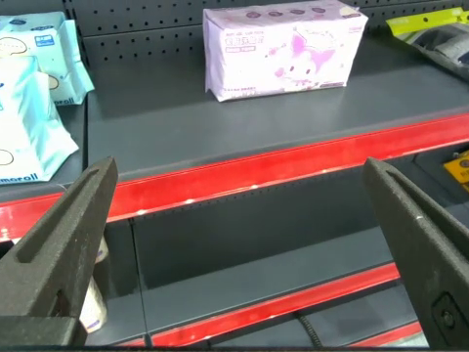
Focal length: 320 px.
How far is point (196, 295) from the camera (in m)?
0.682
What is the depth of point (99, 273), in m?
0.722
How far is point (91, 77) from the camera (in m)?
0.523
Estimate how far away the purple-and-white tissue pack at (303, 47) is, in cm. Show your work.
Real size ≈ 21.0 cm
Opposite edges: (206, 55), (358, 43)
Size in pixels = √((358 − 206)² + (55 − 43)²) = 152 px
Depth = focal length × real size / size in pixels = 320 × 21.0 / 152 = 44.2 cm
